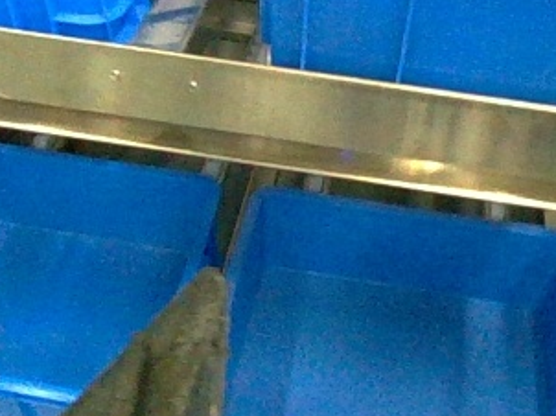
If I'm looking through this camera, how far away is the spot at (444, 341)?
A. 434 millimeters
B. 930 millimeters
B. 930 millimeters
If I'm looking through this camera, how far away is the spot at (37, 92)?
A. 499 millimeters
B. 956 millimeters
A. 499 millimeters
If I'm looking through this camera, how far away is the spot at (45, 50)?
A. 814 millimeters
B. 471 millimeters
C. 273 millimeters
B. 471 millimeters
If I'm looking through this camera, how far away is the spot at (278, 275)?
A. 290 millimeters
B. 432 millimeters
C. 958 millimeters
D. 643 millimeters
C. 958 millimeters
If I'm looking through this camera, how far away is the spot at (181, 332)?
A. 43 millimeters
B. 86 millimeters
B. 86 millimeters
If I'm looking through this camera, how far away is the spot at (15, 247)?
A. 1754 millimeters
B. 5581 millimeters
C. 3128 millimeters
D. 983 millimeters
D. 983 millimeters
